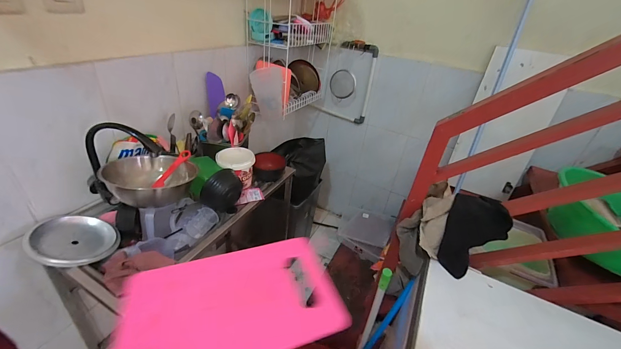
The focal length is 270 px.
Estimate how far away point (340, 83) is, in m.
1.577
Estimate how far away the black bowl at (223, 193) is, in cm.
90.2
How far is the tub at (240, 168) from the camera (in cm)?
99.9
